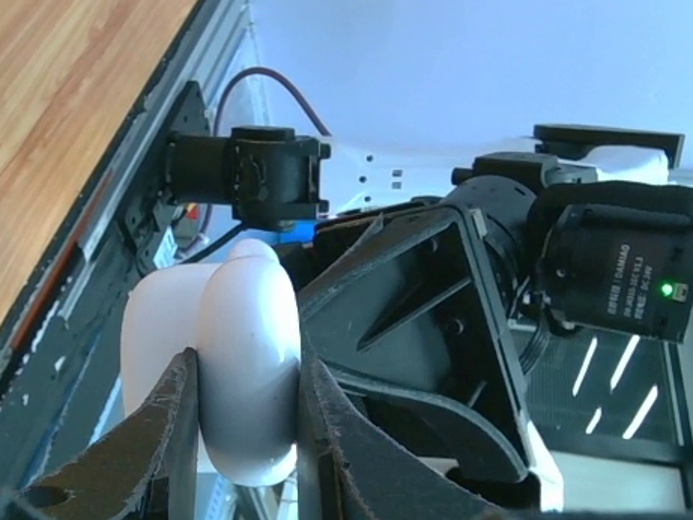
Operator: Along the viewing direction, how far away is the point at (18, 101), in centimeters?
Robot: 38.5 centimeters
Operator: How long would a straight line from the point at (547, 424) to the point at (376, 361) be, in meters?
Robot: 4.390 meters
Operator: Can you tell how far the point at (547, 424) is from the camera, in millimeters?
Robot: 4285 millimeters
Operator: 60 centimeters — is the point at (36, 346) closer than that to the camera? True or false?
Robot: true
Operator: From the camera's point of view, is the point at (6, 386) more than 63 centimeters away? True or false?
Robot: false
